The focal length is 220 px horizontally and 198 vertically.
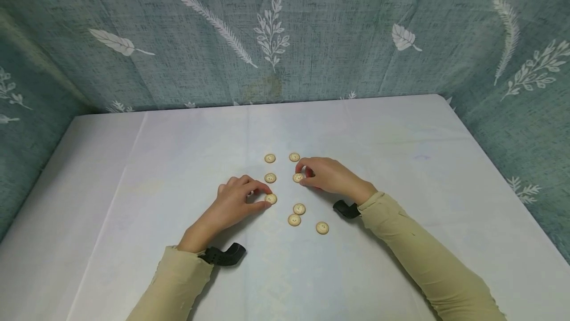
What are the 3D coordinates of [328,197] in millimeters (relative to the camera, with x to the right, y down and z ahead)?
(75, 84, 442)

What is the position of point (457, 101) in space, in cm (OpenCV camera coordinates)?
(45.8, -18.0, 59.9)

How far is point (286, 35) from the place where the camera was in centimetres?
47.1

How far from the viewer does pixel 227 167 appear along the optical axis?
47.2 centimetres

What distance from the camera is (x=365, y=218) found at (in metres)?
0.349

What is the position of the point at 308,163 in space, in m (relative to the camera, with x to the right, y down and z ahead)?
(0.032, 0.007, 0.428)

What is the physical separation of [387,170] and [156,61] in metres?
0.593

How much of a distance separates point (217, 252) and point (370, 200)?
262 millimetres

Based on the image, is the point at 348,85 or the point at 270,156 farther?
the point at 348,85

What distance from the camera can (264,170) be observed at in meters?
0.471

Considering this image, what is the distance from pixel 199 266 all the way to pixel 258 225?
4.80 inches

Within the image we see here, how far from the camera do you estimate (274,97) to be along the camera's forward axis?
23.00 inches

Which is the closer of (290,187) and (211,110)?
(290,187)

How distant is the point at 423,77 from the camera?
581 mm

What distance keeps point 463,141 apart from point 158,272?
2.239 ft

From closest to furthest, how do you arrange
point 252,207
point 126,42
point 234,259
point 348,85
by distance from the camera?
point 234,259 → point 252,207 → point 126,42 → point 348,85

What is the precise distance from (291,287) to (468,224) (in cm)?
36.0

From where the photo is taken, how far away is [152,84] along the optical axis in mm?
535

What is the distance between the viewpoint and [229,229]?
40.8 centimetres

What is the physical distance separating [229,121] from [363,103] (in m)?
0.366

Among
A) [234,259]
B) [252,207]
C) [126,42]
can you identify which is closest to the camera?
[234,259]

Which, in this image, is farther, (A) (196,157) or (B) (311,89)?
(B) (311,89)

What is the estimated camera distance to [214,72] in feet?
1.699
